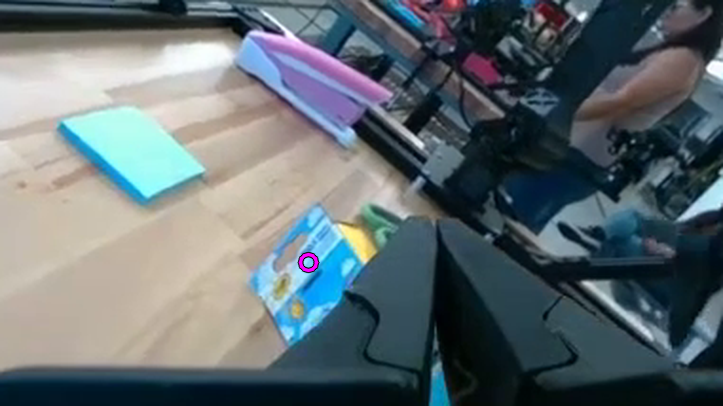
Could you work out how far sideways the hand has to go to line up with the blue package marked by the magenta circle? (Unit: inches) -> Left by 2.4 in
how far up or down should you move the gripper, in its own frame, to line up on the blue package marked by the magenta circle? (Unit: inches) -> Down by 5.8 in
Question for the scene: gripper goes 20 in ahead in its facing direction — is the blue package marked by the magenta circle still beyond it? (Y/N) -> N
